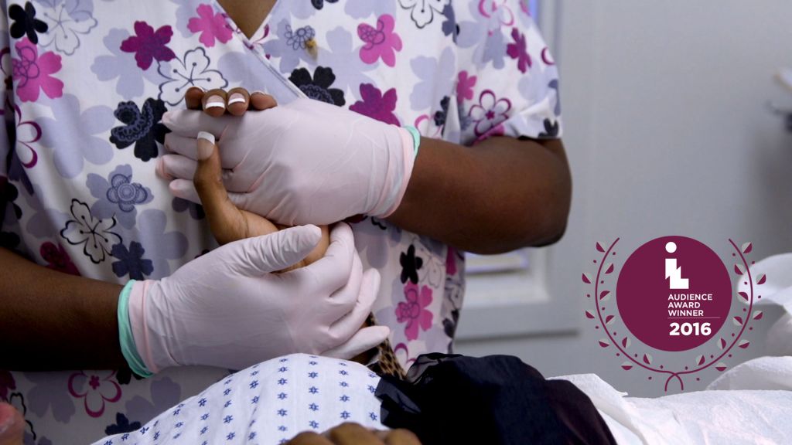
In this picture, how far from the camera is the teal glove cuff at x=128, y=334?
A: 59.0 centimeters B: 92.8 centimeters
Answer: B
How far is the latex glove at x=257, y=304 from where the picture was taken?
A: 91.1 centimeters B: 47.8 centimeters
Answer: A
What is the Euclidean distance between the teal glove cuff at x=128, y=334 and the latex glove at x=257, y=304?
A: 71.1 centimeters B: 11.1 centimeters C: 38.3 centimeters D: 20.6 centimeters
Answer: B
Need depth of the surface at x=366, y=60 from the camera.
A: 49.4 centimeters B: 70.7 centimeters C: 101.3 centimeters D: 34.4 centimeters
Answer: C
